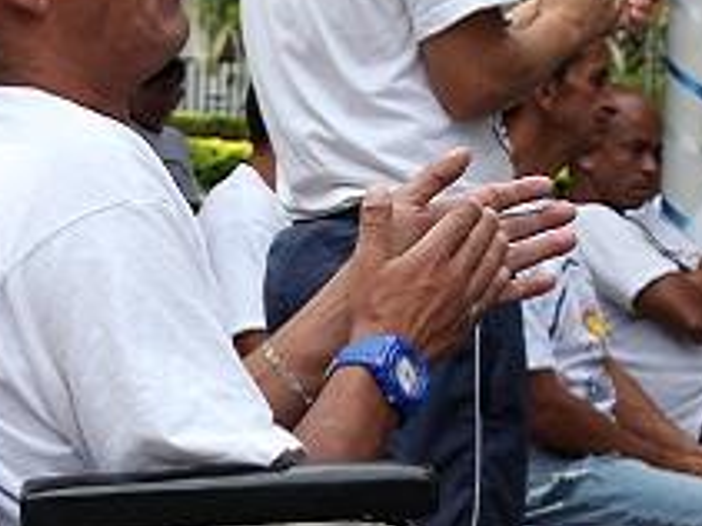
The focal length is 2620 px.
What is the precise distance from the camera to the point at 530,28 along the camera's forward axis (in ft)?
12.3

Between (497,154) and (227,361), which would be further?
(497,154)

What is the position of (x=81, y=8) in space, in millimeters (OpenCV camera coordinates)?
(-271, -255, 2643)

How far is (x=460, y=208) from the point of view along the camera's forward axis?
2.78m

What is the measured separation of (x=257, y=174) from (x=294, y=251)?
1.18 metres

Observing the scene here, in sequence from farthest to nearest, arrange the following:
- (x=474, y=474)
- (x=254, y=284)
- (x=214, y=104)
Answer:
1. (x=214, y=104)
2. (x=254, y=284)
3. (x=474, y=474)

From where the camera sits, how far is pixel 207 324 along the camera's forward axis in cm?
244

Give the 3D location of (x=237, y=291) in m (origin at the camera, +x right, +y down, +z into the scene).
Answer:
(-0.19, 0.05, 4.48)

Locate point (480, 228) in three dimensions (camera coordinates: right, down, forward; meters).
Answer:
(0.14, -0.04, 2.77)

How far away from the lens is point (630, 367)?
231 inches

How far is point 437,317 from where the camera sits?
273 cm

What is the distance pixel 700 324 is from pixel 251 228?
133 centimetres

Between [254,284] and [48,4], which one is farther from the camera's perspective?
[254,284]

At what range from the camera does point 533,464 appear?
4.91m

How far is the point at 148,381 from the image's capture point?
239cm

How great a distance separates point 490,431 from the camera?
365cm

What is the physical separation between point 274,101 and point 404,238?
4.04 feet

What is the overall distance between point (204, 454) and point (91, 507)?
0.41 ft

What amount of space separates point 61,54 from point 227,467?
0.52m

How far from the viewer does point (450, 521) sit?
11.9ft

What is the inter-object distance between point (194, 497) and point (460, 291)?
0.54m

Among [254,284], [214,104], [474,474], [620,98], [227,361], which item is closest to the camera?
[227,361]

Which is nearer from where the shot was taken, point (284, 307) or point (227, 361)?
point (227, 361)
